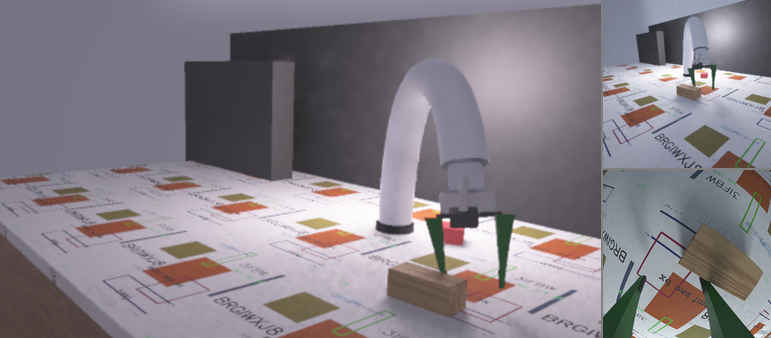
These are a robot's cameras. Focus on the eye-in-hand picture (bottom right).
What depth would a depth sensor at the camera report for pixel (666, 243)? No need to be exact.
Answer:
5 inches
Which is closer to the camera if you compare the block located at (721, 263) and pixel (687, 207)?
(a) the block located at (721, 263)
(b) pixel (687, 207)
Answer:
a
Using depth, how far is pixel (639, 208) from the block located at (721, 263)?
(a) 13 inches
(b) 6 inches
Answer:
b
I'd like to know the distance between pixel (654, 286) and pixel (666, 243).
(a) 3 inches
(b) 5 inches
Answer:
a
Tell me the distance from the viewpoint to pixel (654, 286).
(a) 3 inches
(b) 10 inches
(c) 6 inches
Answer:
c
